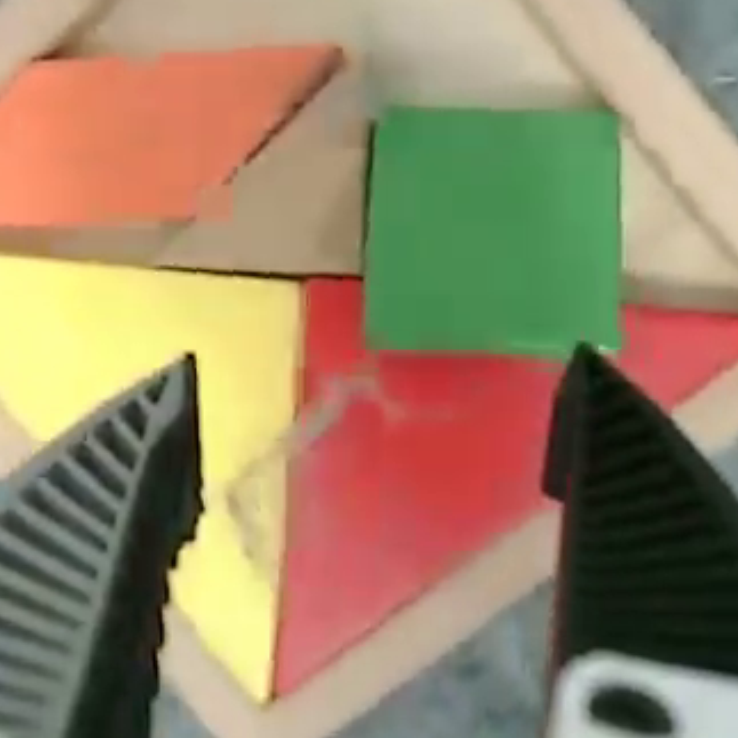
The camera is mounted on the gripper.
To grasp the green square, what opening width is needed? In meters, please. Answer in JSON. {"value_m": 0.037}
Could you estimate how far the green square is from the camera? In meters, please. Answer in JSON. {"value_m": 0.150}
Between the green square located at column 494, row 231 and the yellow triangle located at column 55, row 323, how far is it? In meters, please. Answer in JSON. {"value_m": 0.070}
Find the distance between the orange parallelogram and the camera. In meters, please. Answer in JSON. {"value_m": 0.160}
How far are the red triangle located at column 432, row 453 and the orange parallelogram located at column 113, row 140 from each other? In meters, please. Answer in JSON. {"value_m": 0.069}
